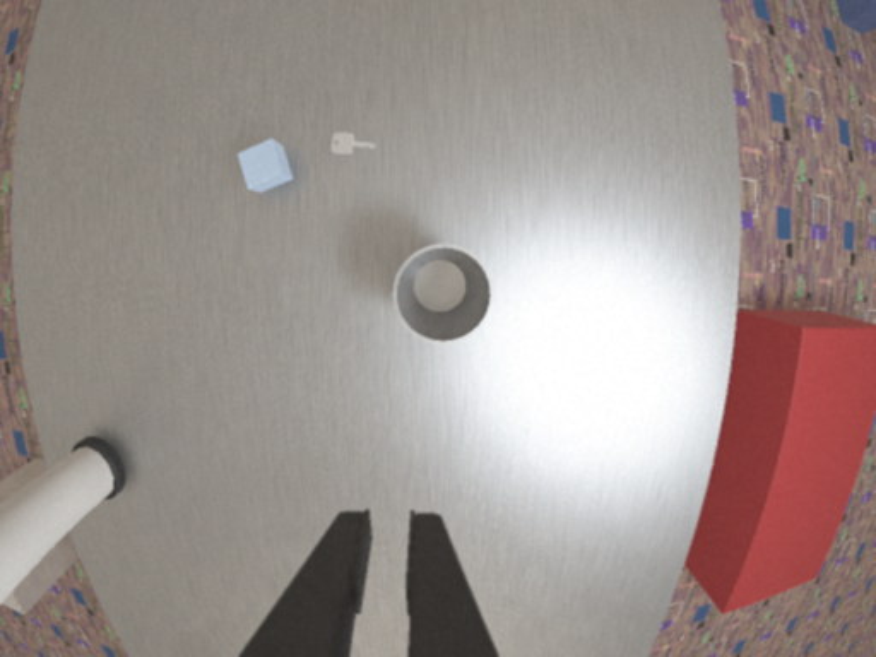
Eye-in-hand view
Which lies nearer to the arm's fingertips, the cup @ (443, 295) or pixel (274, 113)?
cup @ (443, 295)
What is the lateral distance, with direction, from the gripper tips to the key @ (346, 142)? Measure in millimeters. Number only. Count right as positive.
-77
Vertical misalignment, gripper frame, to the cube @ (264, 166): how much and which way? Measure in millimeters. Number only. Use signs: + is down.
-109
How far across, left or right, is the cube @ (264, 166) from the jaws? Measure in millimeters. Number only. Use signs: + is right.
-150
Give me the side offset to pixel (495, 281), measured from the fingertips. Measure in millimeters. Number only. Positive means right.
73
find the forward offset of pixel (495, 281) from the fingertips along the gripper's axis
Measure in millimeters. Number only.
362
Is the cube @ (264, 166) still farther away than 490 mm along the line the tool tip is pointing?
no
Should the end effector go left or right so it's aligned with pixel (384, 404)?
left
